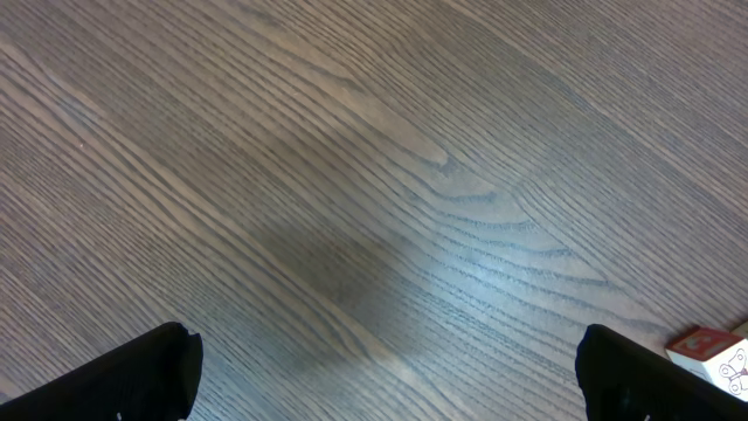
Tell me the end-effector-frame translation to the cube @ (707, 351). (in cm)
Right 19.9 cm, down 10.2 cm, forward 9.4 cm
